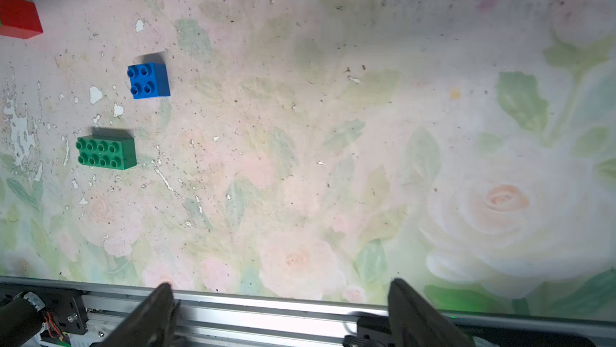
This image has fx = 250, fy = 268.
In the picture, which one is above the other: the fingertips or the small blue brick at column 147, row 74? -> The small blue brick at column 147, row 74.
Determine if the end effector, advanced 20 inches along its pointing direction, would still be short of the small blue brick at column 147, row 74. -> No.
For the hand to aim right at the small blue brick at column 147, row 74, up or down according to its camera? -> Up.
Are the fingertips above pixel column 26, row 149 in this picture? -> No.
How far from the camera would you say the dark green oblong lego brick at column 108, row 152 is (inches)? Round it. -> 11 inches.
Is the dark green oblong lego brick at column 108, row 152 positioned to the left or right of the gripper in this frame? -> Left.
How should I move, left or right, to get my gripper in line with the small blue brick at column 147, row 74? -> Left.
